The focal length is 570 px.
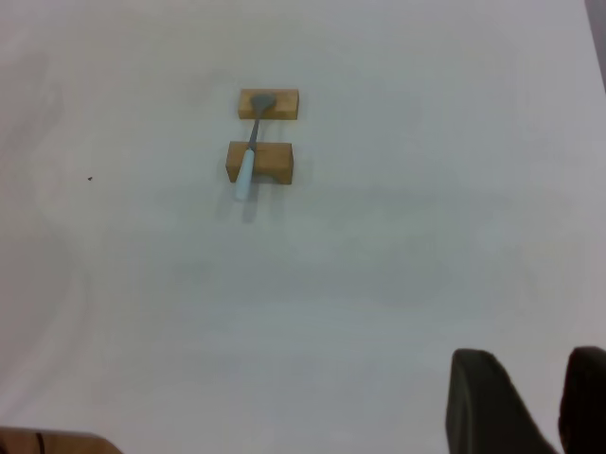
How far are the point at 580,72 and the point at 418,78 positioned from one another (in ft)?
0.542

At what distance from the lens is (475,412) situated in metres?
0.096

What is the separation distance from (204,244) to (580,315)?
0.328 meters

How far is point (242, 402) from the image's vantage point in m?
0.459

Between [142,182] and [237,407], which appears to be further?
[142,182]

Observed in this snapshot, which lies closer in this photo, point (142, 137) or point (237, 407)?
point (237, 407)

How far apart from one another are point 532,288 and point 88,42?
544mm

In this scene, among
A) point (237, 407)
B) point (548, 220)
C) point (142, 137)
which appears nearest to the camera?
point (237, 407)

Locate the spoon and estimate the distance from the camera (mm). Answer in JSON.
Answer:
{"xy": [248, 156], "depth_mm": 533}

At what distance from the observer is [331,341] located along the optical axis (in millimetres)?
478

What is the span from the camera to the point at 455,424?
0.115m

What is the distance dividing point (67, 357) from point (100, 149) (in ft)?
0.713

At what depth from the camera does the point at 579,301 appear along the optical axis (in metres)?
0.482

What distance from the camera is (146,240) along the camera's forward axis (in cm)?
53.7

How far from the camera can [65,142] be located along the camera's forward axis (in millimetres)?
598

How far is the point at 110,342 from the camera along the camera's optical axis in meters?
0.491

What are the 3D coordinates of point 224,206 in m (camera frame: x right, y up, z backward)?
(-0.070, 0.024, -0.550)

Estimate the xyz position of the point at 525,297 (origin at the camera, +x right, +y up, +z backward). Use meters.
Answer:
(0.191, -0.055, -0.487)
